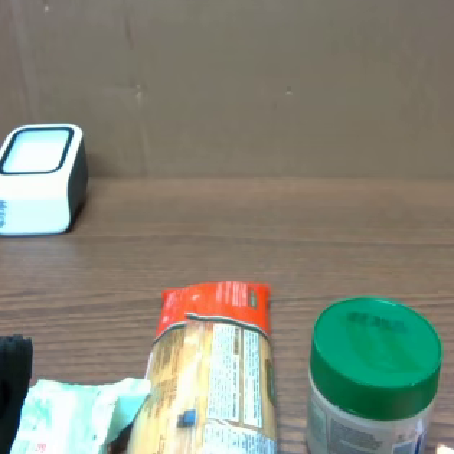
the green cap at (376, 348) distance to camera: 0.23 m
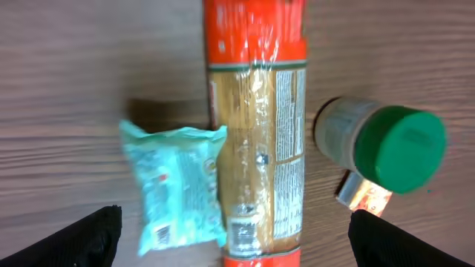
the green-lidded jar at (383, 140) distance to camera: 0.17 m
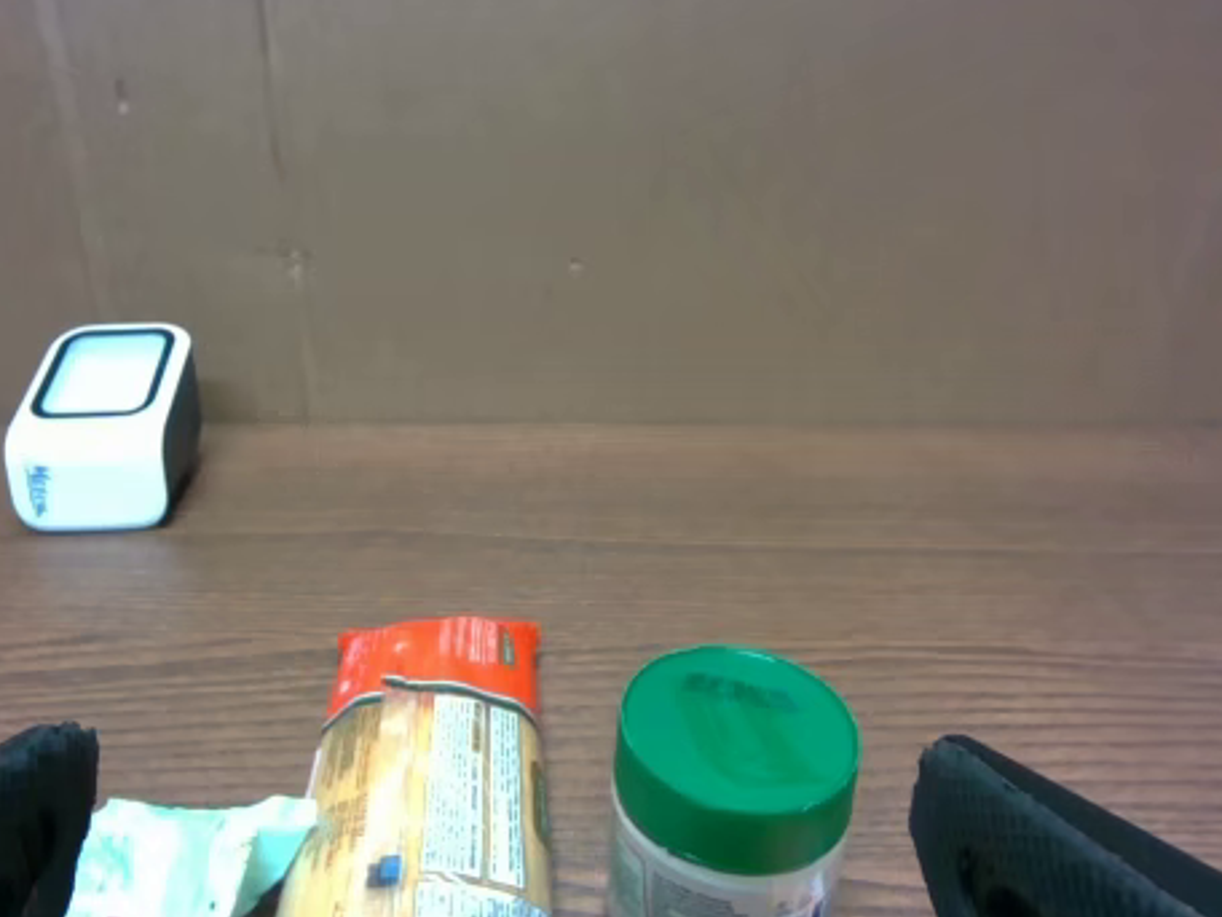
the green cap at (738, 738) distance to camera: 0.23 m
